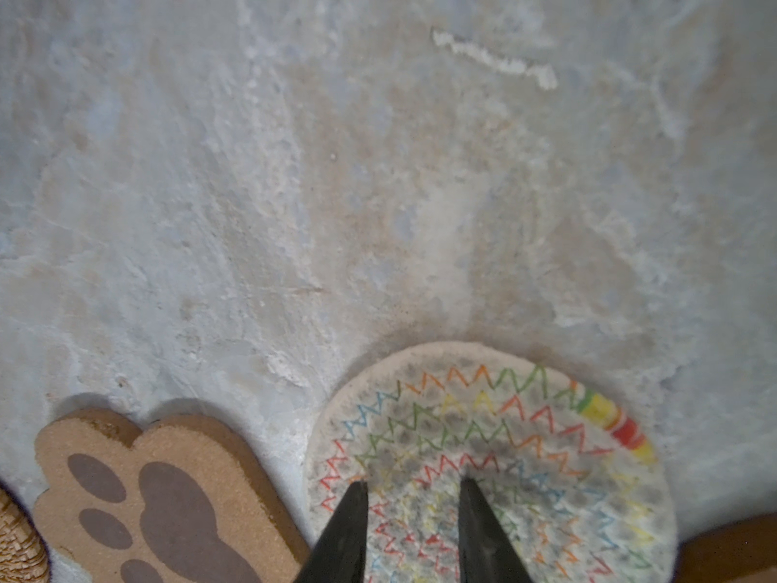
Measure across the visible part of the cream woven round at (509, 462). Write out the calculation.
Real span ≈ 9.9 cm
Edges: (308, 462), (658, 462)
Span in pixels = 658 − 308 = 350 px
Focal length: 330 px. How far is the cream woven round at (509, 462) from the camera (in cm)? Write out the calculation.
Distance from the camera = focal length × real span / span in pixels = 330 × 9.9 / 350 = 9.3 cm
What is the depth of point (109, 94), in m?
0.088
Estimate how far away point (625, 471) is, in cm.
8.4
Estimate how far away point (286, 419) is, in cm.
10.8
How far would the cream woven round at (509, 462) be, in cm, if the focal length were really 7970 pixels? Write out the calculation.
Distance from the camera = focal length × real span / span in pixels = 7970 × 9.9 / 350 = 225.4 cm
